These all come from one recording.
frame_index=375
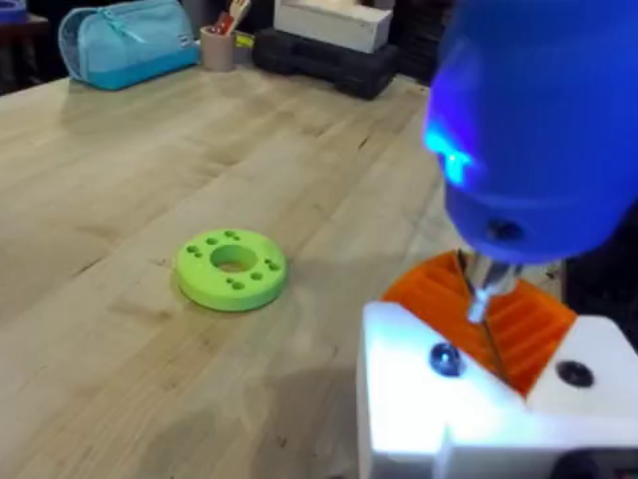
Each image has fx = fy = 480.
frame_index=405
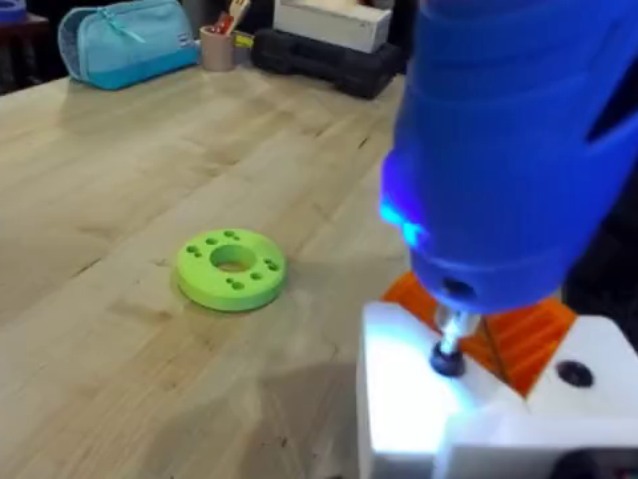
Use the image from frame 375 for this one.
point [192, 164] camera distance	56.7 centimeters.
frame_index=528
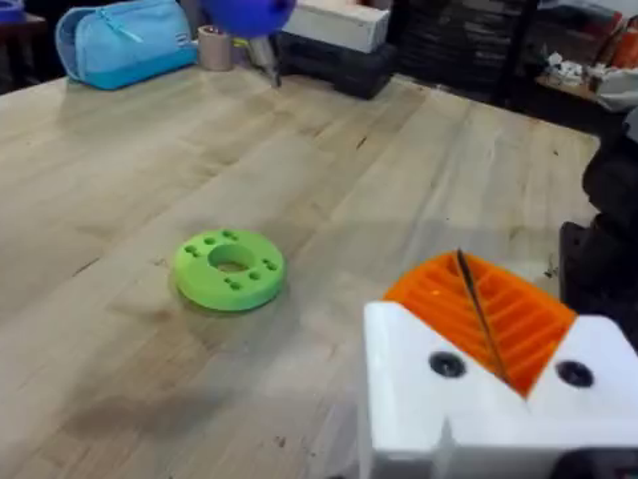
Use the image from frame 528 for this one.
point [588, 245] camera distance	45.8 centimeters.
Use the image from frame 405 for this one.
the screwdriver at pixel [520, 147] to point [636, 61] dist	2.5 centimeters.
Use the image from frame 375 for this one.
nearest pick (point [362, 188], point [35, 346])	Point [35, 346].
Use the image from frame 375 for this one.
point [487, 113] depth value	7.8 centimeters.
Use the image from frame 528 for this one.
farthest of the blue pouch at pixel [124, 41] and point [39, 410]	The blue pouch at pixel [124, 41].
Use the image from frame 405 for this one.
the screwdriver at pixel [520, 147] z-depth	9.4 centimeters.
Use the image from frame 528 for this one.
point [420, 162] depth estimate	66.6 centimeters.
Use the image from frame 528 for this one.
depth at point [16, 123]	58.4 centimeters.
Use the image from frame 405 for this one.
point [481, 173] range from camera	10.0 centimeters.
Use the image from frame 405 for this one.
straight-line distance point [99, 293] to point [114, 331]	4.5 centimeters.
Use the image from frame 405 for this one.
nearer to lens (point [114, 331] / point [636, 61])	Point [636, 61].
